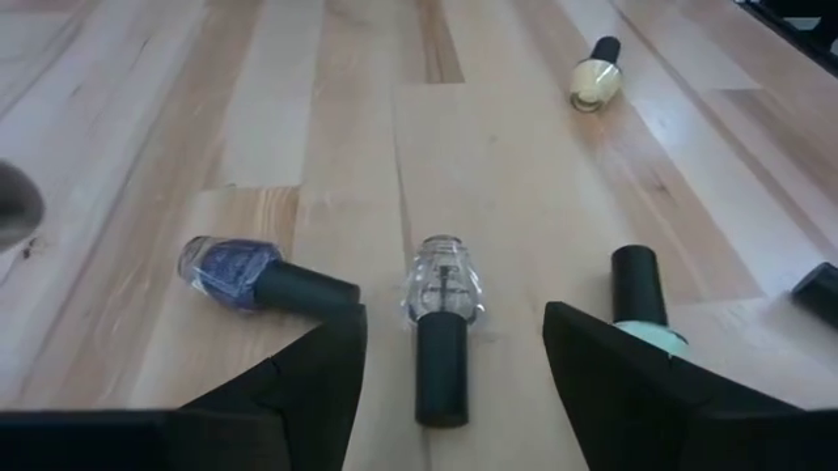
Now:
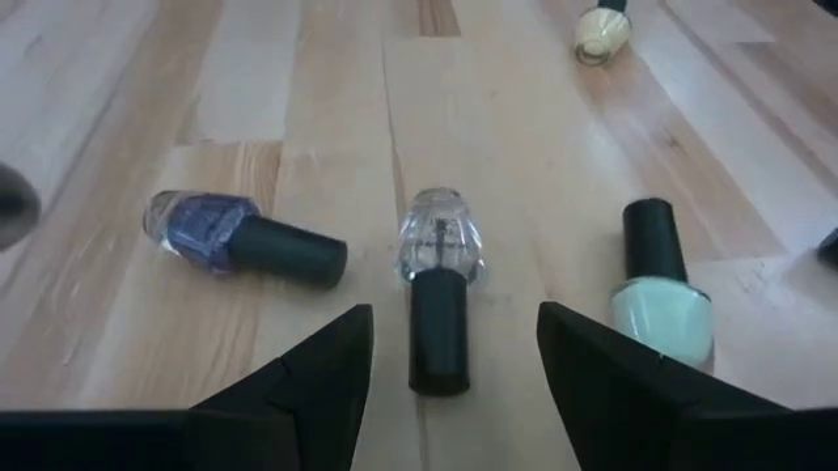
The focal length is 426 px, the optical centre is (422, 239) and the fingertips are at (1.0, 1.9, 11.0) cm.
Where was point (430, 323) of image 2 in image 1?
[434, 362]
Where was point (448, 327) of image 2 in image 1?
[451, 366]
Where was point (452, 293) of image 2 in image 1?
[454, 332]
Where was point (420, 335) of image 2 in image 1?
[425, 372]
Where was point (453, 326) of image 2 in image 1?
[455, 365]
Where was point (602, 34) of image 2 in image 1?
[596, 84]
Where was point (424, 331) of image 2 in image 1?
[429, 367]
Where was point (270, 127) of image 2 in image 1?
[289, 173]
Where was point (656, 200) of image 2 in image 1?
[641, 247]
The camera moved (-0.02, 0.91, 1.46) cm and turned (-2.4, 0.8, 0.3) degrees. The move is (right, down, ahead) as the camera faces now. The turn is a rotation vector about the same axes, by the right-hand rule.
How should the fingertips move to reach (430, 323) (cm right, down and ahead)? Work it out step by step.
Match in image 1: (434, 362)
Lens distortion: small
Corrected for the turn = (434, 362) rotated by (2.4, -0.8, -0.3) degrees = (429, 343)
Parallax in y = 343 - 323 = 20 px
Pixels from centre = 343 - 239 = 104 px
Depth = (focal length · move down - pixels from centre · move ahead) / parallax = (426 · 0.91 - 104 · 1.46) / 20 = (387.66 - 151.84) / 20 = 235.82 / 20 = 11.8 cm
Right of the camera = (x - centre x) · depth / focal length = (430 - 422) · 11.8 / 426 = 0.2 cm
Down from the camera = (y - centre y) · depth / focal length = (323 - 239) · 11.8 / 426 = 2.3 cm
Offset = (right, down, depth) - fingertips = (0.2, 2.3, 11.8) - (1.0, 1.9, 11.0) = (-0.8, 0.4, 0.8) cm
Is that point where the fingertips would close? maybe
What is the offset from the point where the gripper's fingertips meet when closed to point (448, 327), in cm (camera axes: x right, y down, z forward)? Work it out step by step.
Match in image 1: (451, 366)
Lens distortion: small
Corrected for the turn = (451, 366) rotated by (2.4, -0.8, -0.3) degrees = (445, 347)
Parallax in y = 347 - 327 = 20 px
Pixels from centre = 347 - 239 = 108 px
Depth = (focal length · move down - pixels from centre · move ahead) / parallax = (426 · 0.91 - 108 · 1.46) / 20 = (387.66 - 157.68) / 20 = 229.98 / 20 = 11.5 cm
Right of the camera = (x - centre x) · depth / focal length = (448 - 422) · 11.5 / 426 = 0.7 cm
Down from the camera = (y - centre y) · depth / focal length = (327 - 239) · 11.5 / 426 = 2.4 cm
Offset = (right, down, depth) - fingertips = (0.7, 2.4, 11.5) - (1.0, 1.9, 11.0) = (-0.3, 0.5, 0.5) cm
Is that point where the fingertips would close? yes
